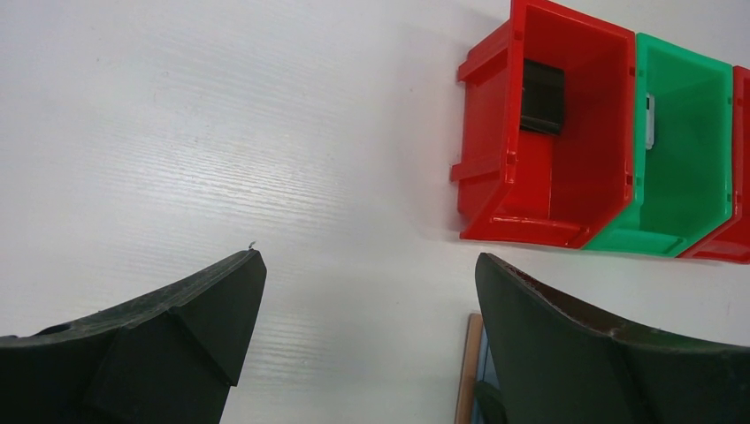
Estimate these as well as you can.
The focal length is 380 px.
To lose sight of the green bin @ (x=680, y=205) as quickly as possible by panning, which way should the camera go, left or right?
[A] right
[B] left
B
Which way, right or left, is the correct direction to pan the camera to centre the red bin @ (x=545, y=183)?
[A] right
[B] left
A
